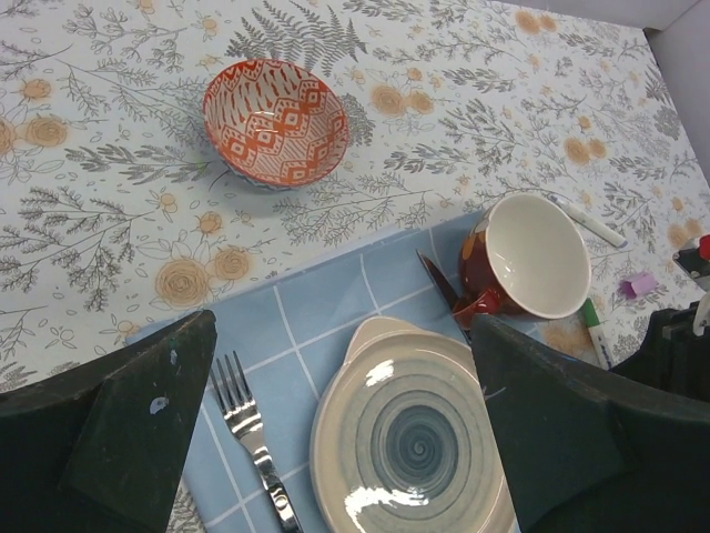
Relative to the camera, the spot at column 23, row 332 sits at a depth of 12 in.
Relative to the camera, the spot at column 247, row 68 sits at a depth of 14 in.
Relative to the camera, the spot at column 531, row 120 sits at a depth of 21 in.
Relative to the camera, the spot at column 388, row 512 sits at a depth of 13 in.
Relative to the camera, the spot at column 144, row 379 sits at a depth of 4 in.
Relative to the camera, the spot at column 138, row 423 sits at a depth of 4 in.
